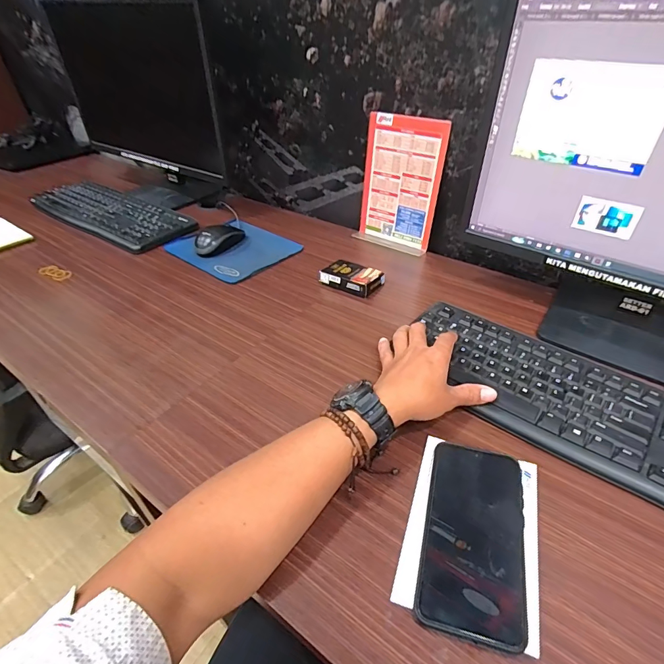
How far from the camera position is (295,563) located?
12.38 inches

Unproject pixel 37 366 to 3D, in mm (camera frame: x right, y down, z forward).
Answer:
(-394, 49, 532)

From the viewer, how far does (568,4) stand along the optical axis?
41.6 centimetres

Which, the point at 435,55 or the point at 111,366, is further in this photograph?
the point at 435,55

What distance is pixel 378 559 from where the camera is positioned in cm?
31.6

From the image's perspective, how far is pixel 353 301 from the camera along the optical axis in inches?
24.75

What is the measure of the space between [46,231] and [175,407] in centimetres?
75.7

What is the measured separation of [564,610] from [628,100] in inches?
19.39

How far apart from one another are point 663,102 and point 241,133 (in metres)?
0.789

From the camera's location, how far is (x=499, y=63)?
477mm

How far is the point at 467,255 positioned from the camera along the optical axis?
0.740 meters

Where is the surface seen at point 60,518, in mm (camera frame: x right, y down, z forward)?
(-812, 562, 1161)

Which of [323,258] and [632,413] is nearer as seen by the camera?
[632,413]

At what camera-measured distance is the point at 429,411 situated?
0.379m

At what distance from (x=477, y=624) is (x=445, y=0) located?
0.738m

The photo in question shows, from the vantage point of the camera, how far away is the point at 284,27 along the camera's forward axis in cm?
74.4

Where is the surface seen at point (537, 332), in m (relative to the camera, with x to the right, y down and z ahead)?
(0.288, 0.002, 0.541)

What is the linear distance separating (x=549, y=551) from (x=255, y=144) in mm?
945

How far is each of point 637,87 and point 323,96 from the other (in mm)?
516

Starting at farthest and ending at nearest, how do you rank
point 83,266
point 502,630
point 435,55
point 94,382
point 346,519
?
1. point 83,266
2. point 435,55
3. point 94,382
4. point 346,519
5. point 502,630

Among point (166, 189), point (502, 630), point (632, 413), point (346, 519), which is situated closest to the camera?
point (502, 630)

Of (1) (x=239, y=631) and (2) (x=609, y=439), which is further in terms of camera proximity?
(1) (x=239, y=631)

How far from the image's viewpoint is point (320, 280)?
650 mm
